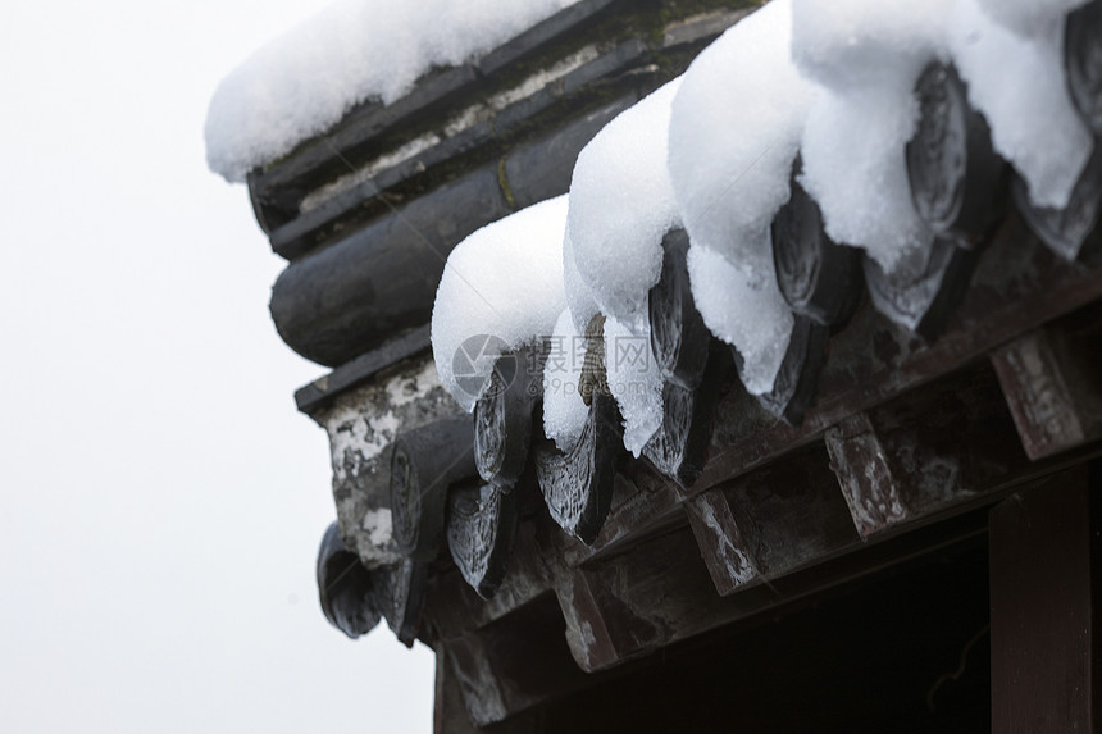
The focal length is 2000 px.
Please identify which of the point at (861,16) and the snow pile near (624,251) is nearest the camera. The point at (861,16).
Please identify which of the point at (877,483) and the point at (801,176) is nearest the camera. The point at (801,176).
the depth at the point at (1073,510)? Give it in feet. Approximately 5.3 feet.
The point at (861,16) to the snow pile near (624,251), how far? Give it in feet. Approximately 1.1 feet.
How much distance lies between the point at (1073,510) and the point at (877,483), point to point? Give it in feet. Approximately 0.8 feet.
